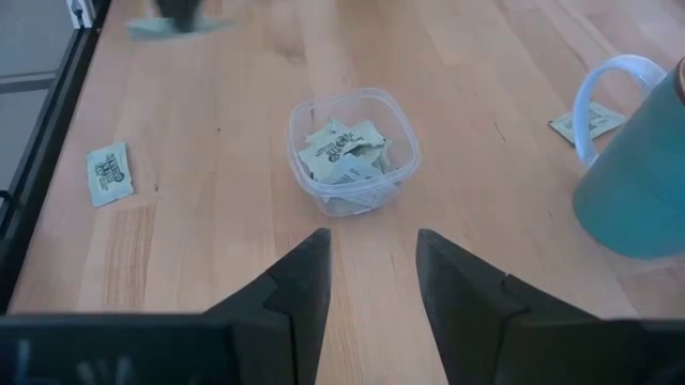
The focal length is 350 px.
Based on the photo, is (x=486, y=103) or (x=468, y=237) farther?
(x=486, y=103)

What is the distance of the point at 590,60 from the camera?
1.184 feet

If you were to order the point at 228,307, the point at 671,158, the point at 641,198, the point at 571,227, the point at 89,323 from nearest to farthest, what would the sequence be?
1. the point at 89,323
2. the point at 228,307
3. the point at 671,158
4. the point at 641,198
5. the point at 571,227

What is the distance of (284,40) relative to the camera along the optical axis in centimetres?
38.7

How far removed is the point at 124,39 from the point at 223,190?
260 millimetres

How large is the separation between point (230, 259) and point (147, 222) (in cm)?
7.7

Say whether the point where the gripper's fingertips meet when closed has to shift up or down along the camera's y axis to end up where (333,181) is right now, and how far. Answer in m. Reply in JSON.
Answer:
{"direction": "up", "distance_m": 0.026}

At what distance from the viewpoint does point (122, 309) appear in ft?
0.767

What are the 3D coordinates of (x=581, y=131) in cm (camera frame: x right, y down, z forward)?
(17.9, -4.6, 25.6)

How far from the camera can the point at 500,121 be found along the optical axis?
0.319m

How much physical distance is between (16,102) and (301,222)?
324 millimetres

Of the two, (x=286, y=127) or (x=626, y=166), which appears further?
(x=286, y=127)

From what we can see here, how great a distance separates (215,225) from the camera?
0.267 m

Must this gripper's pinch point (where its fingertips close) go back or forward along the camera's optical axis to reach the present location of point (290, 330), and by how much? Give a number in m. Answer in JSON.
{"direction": "back", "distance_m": 0.053}

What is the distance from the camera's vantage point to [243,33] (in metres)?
0.395

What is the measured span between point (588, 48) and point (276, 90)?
1.110 feet

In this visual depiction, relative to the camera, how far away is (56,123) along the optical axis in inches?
12.60

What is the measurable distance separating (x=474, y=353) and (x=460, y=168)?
0.240 meters

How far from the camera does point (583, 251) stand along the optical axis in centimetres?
25.1

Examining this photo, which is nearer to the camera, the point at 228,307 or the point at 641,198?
the point at 228,307

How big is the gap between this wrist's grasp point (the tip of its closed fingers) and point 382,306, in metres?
0.138

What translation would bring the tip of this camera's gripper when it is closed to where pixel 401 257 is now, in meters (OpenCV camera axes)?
(0.033, 0.028, 0.142)

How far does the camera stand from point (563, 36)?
1.257ft

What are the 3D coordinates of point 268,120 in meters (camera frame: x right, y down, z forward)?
(-0.069, -0.068, 0.323)

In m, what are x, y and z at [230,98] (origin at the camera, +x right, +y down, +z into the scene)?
(-0.110, -0.092, 0.339)

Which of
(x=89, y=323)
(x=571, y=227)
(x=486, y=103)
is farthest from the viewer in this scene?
(x=486, y=103)

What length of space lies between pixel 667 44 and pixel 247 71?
0.453 meters
